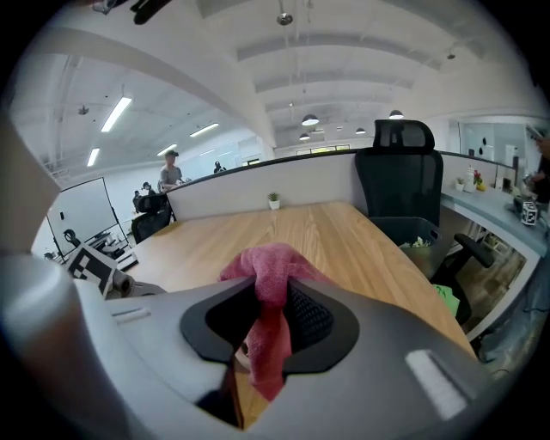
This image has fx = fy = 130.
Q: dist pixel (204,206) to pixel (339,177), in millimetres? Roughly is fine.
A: 856 mm
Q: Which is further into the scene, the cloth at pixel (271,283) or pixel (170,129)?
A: Pixel (170,129)
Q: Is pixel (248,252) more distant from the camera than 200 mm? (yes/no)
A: No
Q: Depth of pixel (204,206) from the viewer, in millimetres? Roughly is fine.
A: 826 mm
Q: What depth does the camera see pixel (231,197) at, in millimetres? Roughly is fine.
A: 767 mm
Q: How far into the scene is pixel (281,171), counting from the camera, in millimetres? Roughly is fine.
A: 671 mm
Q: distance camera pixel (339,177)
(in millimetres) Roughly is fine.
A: 632 mm
